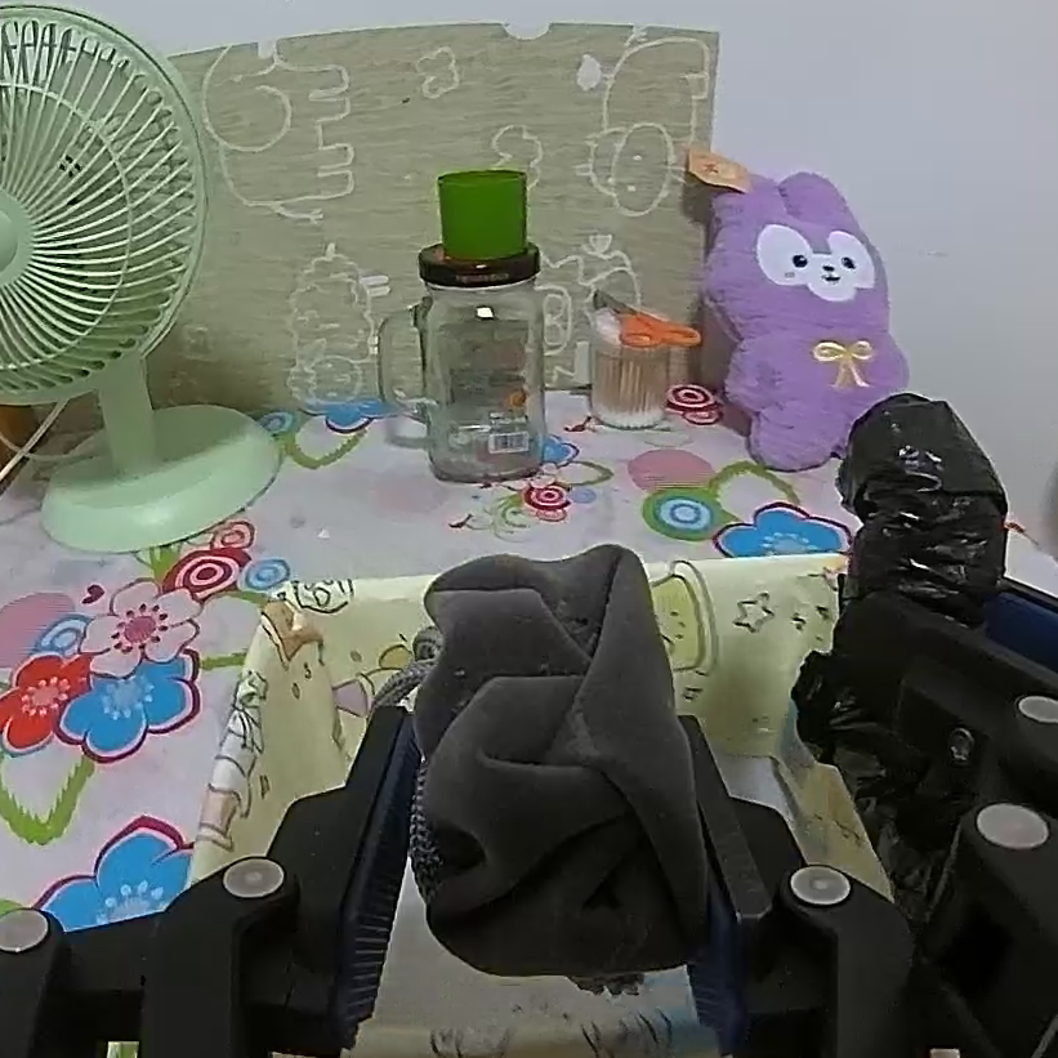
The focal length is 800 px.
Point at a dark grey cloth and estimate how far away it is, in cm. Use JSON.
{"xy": [559, 855], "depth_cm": 8.1}
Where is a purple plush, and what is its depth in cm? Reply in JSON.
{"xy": [795, 278], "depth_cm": 49.4}
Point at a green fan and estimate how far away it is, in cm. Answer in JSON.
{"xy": [22, 192], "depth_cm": 28.7}
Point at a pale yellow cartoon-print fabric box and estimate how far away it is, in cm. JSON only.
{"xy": [459, 1053], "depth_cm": 12.8}
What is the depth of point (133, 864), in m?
0.264
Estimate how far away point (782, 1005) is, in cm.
6.1
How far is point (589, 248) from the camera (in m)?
0.571
